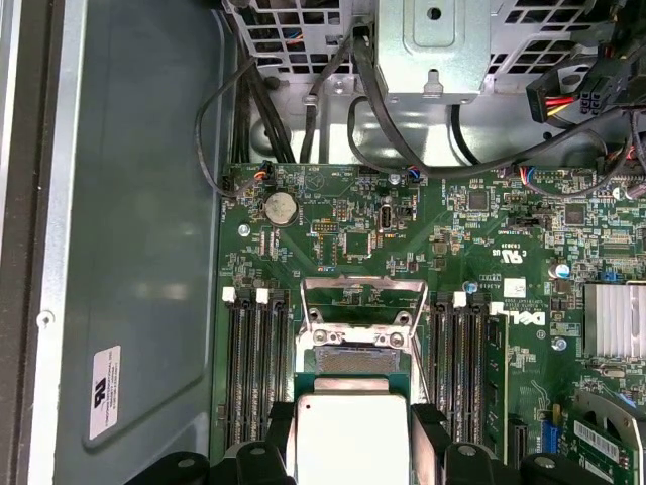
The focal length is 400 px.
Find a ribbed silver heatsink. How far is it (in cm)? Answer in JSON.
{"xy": [616, 319], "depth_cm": 22.9}
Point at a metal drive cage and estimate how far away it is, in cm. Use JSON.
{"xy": [434, 41], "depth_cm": 17.2}
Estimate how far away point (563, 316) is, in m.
0.239
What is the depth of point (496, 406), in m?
0.218
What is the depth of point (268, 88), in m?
0.278
